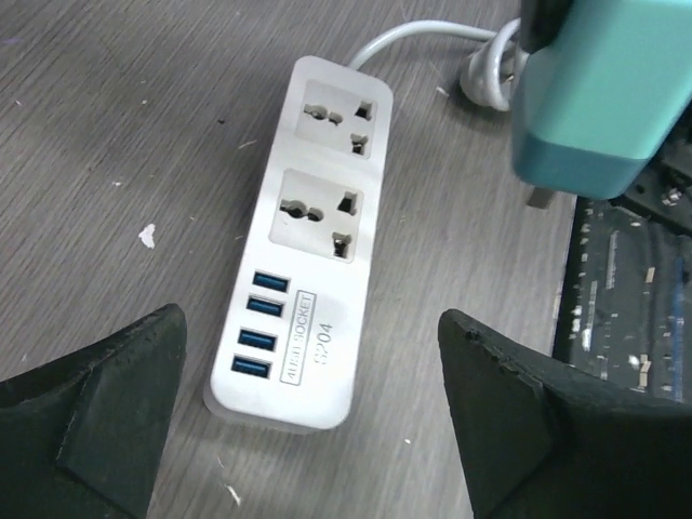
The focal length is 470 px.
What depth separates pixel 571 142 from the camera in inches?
4.07

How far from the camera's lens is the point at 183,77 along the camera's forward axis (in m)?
0.223

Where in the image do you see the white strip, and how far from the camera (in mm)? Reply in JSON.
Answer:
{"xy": [304, 249], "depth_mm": 176}

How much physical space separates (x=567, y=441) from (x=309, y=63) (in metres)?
0.185

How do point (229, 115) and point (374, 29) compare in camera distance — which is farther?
point (374, 29)

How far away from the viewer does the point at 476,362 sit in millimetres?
116

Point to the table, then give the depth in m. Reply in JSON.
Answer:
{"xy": [12, 162], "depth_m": 0.182}

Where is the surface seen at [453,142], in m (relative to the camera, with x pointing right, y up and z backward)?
(0.059, 0.065, -0.264)

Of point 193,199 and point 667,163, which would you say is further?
point 667,163

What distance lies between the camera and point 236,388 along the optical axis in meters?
0.150

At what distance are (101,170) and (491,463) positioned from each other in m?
0.182

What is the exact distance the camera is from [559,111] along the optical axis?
99 millimetres

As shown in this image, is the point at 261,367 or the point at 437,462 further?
the point at 437,462

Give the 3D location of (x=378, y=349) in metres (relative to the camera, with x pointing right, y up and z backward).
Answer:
(0.014, -0.039, -0.204)

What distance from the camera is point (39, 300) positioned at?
0.548ft

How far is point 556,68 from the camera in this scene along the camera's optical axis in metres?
0.096

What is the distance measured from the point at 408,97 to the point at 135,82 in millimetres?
143

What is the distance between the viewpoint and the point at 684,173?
0.293 m

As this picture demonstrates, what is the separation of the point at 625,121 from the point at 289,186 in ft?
0.385
